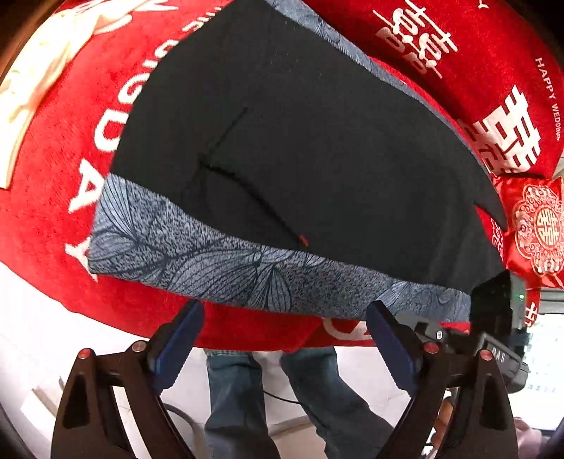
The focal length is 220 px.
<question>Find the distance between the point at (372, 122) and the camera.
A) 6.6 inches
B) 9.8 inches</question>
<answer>A</answer>
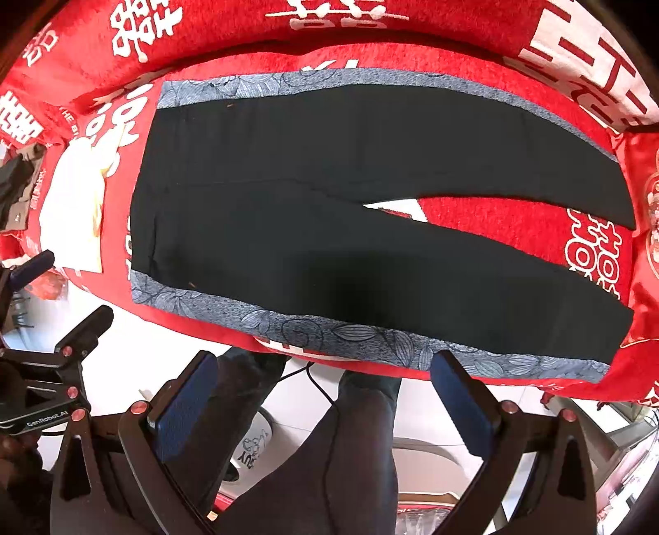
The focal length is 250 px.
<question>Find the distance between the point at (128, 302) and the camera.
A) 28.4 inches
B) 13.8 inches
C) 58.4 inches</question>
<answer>B</answer>
